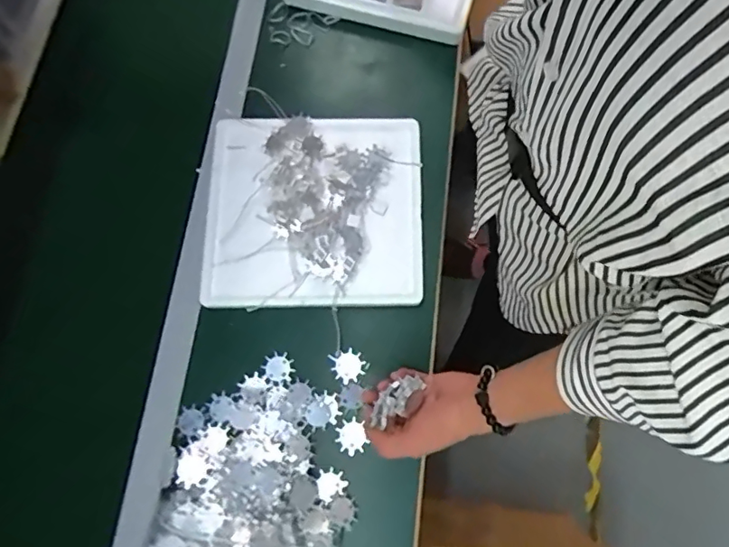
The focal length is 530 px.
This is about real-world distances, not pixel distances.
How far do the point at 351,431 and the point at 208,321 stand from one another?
222 millimetres

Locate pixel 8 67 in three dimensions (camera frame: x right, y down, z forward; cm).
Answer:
(-46.6, -27.4, 73.1)

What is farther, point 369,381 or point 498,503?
point 498,503

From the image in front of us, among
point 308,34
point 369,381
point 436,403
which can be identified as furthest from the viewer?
point 308,34

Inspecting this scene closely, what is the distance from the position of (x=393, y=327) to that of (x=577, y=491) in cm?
91.2

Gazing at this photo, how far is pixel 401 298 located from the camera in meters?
0.663

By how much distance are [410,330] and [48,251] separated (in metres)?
0.535

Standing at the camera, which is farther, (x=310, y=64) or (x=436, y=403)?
(x=310, y=64)

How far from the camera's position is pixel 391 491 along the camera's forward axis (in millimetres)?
634

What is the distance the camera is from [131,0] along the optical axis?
0.956 meters

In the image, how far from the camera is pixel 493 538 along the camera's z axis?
125.5cm

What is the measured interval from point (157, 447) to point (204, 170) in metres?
0.344

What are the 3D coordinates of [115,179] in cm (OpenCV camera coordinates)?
(-39.7, -15.4, 88.4)

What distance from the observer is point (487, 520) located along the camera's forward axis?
4.171ft

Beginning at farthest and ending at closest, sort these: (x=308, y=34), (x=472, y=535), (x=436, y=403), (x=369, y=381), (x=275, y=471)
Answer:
1. (x=472, y=535)
2. (x=308, y=34)
3. (x=369, y=381)
4. (x=275, y=471)
5. (x=436, y=403)

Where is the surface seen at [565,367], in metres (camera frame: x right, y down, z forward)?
(0.168, 0.079, 0.433)

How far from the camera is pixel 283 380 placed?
0.656m

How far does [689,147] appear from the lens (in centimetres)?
19.6

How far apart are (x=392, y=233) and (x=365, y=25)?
1.053 ft

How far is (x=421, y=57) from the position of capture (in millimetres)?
724

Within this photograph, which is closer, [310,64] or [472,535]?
[310,64]

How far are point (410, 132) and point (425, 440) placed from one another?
401 millimetres

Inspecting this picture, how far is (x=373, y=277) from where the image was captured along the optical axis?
0.672 m
